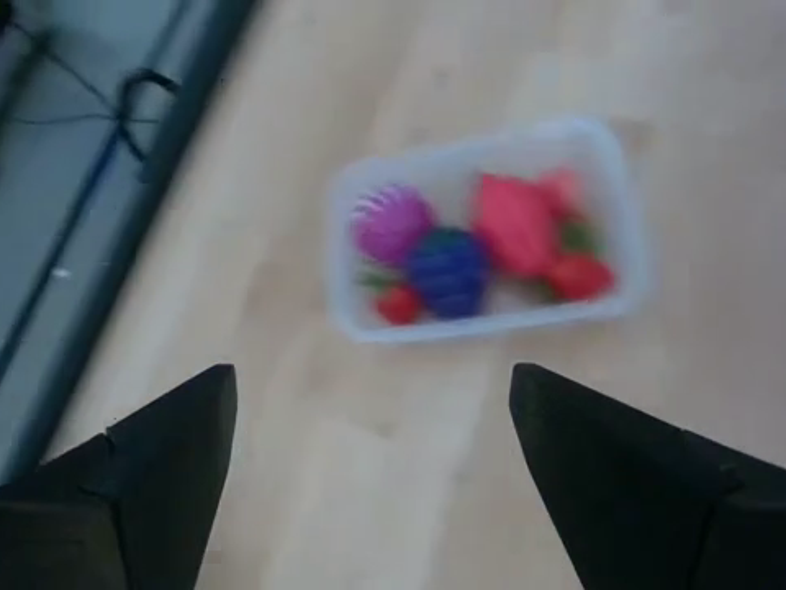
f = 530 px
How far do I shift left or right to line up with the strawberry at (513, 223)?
right by 0.096m

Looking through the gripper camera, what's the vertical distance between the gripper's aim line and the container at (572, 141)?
up by 0.037m

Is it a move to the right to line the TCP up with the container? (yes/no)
yes

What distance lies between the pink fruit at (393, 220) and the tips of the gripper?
0.238m

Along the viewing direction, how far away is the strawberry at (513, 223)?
0.310m

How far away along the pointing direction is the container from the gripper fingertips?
0.233m

